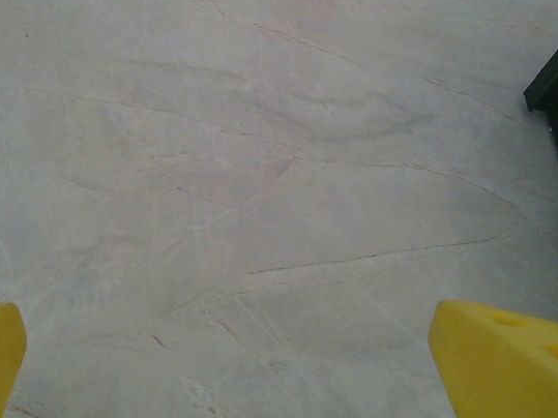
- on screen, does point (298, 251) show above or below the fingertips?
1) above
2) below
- 1
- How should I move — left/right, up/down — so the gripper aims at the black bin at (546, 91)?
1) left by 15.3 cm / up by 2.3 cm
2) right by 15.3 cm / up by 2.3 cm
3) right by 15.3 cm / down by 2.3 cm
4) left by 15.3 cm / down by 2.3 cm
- 2
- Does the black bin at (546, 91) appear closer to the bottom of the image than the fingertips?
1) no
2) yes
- 1
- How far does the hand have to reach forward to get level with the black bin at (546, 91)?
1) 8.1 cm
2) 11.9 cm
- 2
